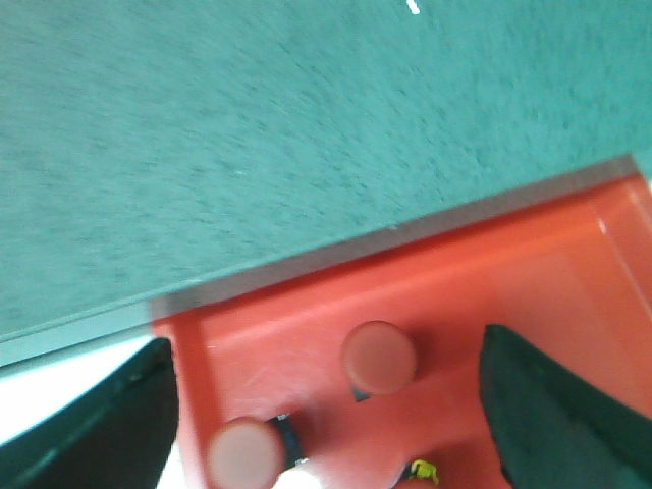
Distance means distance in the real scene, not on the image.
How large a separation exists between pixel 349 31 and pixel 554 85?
0.116 meters

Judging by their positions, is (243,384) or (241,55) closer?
(241,55)

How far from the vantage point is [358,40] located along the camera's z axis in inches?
11.21

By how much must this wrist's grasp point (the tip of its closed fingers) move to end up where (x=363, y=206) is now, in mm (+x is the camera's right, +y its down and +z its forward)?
(16, -46, 137)

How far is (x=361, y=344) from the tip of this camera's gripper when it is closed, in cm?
13.3

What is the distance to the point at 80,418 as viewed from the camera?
8.0 centimetres

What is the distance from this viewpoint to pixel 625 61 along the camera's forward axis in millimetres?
272

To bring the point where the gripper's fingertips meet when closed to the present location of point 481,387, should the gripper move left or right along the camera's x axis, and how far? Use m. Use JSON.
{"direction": "right", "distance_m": 0.034}

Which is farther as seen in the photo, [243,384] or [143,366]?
[243,384]

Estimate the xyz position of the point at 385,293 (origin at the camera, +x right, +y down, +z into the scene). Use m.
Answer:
(0.037, 0.040, 0.330)

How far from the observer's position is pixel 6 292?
9.87 inches

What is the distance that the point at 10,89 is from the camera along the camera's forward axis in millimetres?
290

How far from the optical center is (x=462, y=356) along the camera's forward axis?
315 millimetres

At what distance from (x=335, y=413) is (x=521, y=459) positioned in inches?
8.83

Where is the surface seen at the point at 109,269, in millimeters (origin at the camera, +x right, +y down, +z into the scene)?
(-110, 18, 251)

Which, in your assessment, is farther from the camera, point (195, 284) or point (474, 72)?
point (474, 72)

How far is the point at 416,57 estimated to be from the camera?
27.9 cm

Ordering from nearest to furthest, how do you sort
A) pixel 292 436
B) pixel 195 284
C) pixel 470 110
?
1. pixel 195 284
2. pixel 470 110
3. pixel 292 436

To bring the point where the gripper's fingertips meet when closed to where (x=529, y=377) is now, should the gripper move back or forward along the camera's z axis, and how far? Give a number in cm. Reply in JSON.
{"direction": "back", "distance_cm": 2.7}

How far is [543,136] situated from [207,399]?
0.247 metres

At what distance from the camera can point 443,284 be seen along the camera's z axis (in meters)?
0.330

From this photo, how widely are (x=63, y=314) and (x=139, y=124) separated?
0.351 ft

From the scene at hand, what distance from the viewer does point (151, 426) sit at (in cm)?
9.7

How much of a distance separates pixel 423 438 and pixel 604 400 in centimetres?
24.0

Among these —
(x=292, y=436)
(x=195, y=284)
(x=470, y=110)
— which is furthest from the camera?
(x=292, y=436)

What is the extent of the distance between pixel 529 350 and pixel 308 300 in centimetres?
23.8

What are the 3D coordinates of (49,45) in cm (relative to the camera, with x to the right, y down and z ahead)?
(-16.7, -11.2, 29.9)
